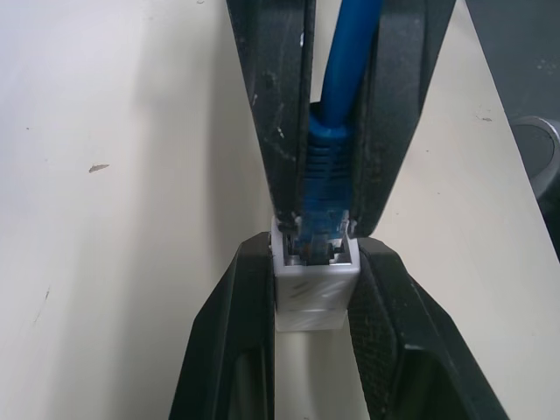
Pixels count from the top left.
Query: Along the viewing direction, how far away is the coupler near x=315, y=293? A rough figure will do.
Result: 83 millimeters
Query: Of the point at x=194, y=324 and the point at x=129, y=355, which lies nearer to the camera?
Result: The point at x=194, y=324
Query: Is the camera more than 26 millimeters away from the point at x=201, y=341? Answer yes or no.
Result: Yes
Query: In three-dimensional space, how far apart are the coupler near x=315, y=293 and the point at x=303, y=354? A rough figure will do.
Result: 27 millimeters
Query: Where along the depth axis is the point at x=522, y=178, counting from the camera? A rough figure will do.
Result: 138 millimeters
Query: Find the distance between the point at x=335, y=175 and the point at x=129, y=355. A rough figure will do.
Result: 87 millimeters
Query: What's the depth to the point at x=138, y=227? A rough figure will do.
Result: 126 millimeters
